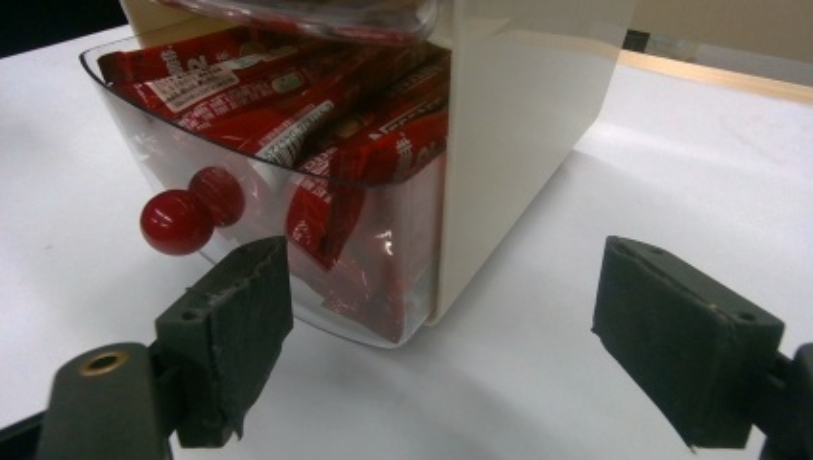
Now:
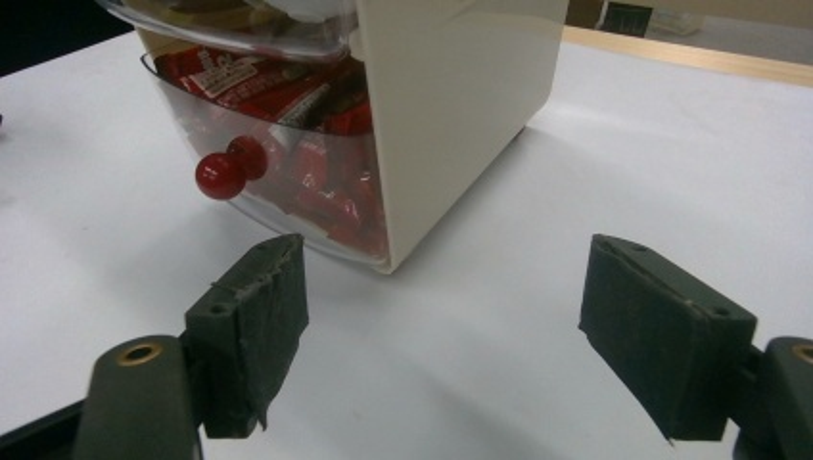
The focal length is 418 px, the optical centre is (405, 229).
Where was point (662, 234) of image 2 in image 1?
[743, 281]
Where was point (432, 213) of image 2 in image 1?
[483, 250]
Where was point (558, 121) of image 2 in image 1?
[605, 144]
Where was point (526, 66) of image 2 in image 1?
[589, 77]
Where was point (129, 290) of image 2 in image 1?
[97, 329]
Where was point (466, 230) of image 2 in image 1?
[512, 268]
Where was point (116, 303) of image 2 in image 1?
[79, 346]
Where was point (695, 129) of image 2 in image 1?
[755, 158]
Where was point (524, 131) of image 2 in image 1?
[571, 154]
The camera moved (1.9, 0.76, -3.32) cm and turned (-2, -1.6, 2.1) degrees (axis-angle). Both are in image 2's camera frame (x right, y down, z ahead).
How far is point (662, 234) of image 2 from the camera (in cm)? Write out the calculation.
Match in image 1: (743, 281)
Lens distortion: small
Corrected for the turn = (743, 281) rotated by (2, 1.6, -2.1) degrees = (763, 254)
Shift in x = 763 - 662 = 101 px
Pixels from centre = 763 - 405 = 358 px
Depth = (focal length · move right - pixels from centre · move ahead) / shift = (418 · 1.9 - 358 · (-3.32)) / 101 = (794.2 - (-1188.56)) / 101 = 1982.76 / 101 = 19.6 cm
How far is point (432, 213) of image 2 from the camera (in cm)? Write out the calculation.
Match in image 1: (483, 250)
Lens distortion: small
Corrected for the turn = (483, 250) rotated by (2, 1.6, -2.1) degrees = (496, 232)
Shift in x = 496 - 432 = 64 px
Pixels from centre = 496 - 405 = 91 px
Depth = (focal length · move right - pixels from centre · move ahead) / shift = (418 · 1.9 - 91 · (-3.32)) / 64 = (794.2 - (-302.12)) / 64 = 1096.32 / 64 = 17.1 cm
